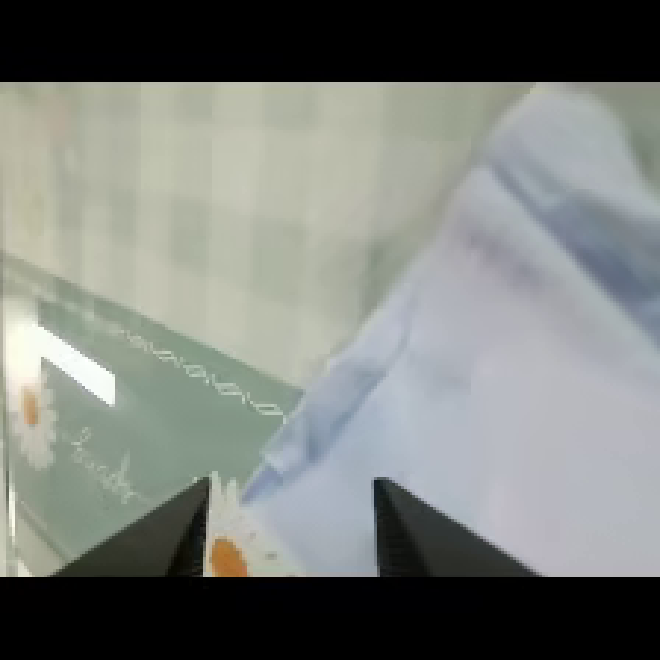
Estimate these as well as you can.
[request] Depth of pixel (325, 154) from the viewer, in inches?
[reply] 12 inches.
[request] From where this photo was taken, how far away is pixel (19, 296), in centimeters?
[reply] Close to 63 centimeters.
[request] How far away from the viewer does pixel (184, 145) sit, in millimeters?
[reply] Around 390 millimeters.
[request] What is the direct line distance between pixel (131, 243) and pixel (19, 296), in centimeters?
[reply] I'd say 23 centimeters.
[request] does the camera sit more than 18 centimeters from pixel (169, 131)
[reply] yes
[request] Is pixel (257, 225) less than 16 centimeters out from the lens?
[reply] no
